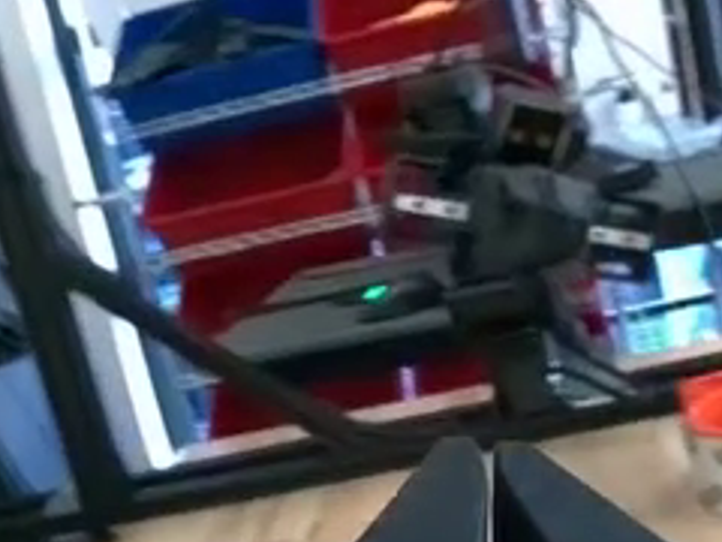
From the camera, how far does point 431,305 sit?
1.164 meters

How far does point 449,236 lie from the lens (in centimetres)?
61.4

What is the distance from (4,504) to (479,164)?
516 millimetres

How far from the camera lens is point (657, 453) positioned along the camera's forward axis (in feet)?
2.210

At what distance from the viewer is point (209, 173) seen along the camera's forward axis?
2.053m

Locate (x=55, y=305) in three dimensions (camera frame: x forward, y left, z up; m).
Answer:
(0.782, 0.241, -0.028)

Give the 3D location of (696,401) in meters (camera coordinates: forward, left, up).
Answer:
(0.595, -0.208, -0.081)

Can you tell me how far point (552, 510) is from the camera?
0.272 ft

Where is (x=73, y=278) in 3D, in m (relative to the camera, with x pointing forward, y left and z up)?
(0.775, 0.224, -0.007)

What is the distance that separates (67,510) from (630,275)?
0.492m

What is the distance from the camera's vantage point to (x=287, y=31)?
213.6cm

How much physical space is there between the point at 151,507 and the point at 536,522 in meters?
0.757

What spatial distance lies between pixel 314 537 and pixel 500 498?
2.019 ft

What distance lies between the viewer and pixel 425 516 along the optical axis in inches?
3.21

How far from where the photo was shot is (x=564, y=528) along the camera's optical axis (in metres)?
0.079

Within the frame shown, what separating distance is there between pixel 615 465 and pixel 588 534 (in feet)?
2.042

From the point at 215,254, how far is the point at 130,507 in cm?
119.8

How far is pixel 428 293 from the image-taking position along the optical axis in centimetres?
119.6
